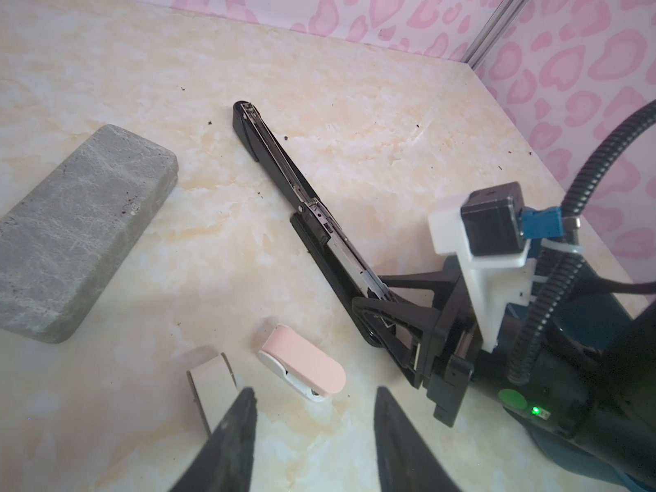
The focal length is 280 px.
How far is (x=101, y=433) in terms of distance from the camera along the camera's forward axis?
16.8 cm

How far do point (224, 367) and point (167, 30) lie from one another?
16.41 inches

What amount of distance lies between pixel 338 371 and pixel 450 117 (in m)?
0.501

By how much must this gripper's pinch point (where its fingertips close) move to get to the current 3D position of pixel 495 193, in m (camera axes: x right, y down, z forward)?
(0.096, -0.077, 0.060)

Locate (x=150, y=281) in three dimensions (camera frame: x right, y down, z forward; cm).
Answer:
(-14.5, 2.7, 21.8)

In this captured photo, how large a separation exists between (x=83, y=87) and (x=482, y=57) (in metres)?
0.800

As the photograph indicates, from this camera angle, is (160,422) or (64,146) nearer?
(160,422)

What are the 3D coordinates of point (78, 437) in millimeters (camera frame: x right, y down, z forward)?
(-156, 112, 164)

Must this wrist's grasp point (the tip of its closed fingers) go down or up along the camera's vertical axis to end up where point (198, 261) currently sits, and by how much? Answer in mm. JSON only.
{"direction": "up", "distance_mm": 38}

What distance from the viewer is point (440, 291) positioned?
0.768ft

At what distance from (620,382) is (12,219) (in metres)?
0.364

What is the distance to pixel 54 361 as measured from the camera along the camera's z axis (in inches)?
6.87

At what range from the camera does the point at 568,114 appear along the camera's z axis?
0.581 metres

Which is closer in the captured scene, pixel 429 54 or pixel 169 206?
pixel 169 206

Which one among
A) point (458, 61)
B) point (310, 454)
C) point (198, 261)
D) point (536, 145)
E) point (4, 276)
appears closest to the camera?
point (4, 276)

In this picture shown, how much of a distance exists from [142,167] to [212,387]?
174mm

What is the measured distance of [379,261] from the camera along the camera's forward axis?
0.313 metres

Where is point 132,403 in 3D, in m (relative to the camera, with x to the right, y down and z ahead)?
(-0.133, 0.100, 0.181)

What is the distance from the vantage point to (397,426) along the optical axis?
75 millimetres

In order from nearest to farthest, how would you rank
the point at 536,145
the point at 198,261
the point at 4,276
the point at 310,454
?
1. the point at 4,276
2. the point at 310,454
3. the point at 198,261
4. the point at 536,145

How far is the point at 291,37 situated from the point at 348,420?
0.521 m

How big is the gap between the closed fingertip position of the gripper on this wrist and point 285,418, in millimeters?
140

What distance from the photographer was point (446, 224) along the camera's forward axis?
0.163m

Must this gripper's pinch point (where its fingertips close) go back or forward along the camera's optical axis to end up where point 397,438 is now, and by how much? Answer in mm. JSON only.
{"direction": "back", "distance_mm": 23}

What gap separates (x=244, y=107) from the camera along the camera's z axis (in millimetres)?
302

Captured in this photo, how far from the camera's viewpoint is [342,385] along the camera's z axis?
197mm

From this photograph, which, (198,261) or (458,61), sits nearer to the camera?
(198,261)
